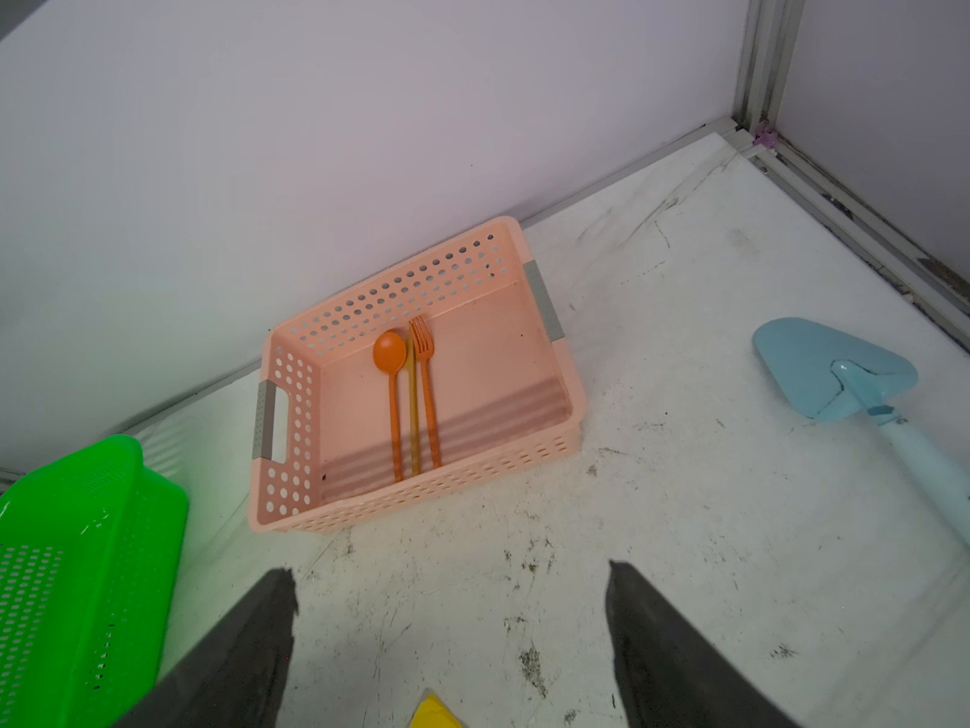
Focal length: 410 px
If the light-blue trowel gets towed away from the middle of the image, which side goes first, right or left?
a: right
b: left
a
Relative to the light-blue trowel, does the gripper go away from or toward it when sliding slightly left in the camera's view?
a: away from
b: toward
a
